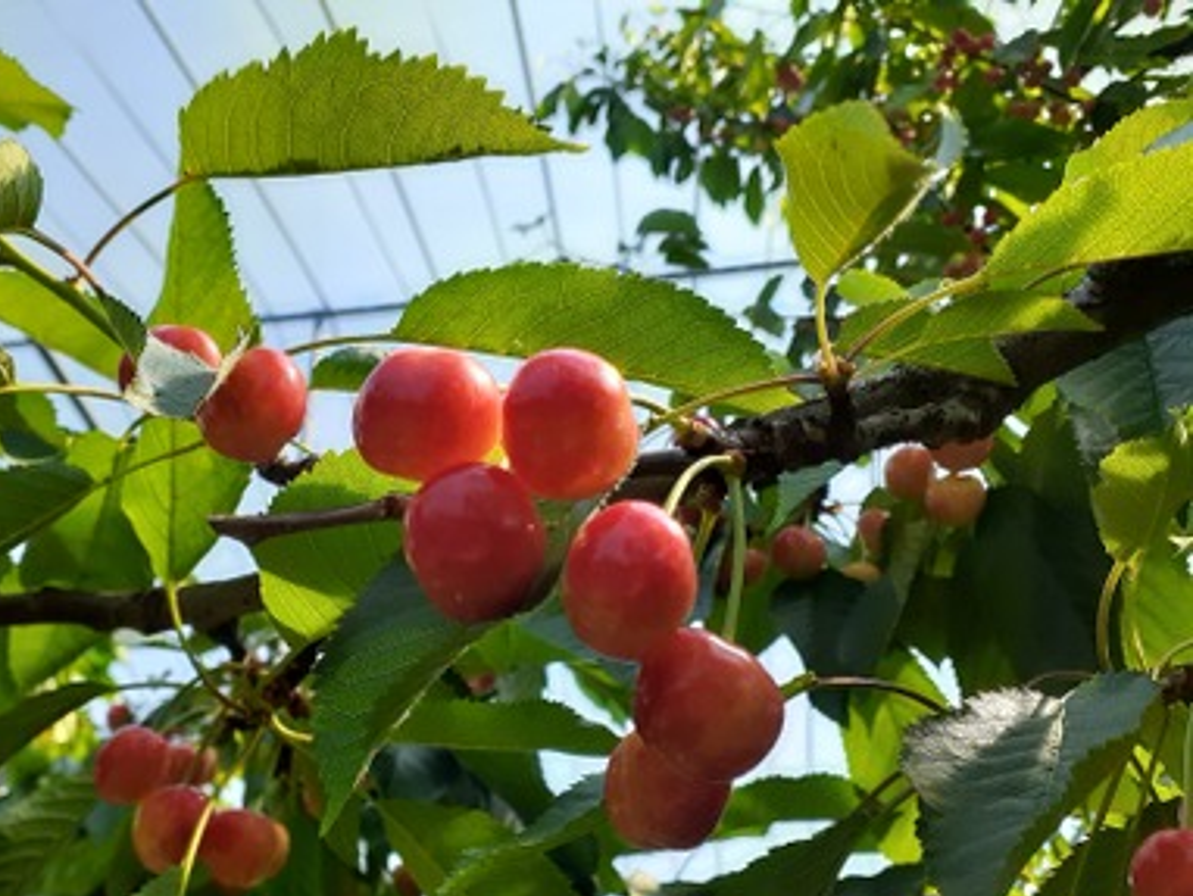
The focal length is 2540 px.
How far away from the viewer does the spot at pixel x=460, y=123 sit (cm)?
41.2
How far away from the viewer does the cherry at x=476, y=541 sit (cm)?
36.1
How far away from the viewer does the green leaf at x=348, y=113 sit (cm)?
42.2
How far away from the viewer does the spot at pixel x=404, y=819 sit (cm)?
64.8
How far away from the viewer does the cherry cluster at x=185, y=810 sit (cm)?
60.9
